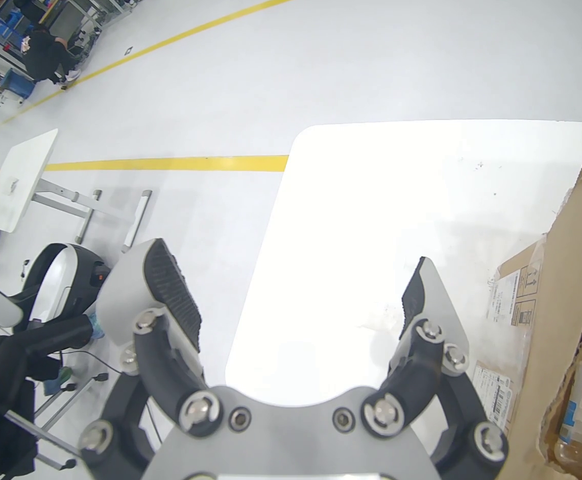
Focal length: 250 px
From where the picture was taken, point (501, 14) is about 1125 millimeters away.
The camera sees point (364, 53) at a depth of 1386 millimeters.
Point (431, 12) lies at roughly 1297 millimeters from the camera.
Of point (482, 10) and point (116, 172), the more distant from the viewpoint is point (116, 172).
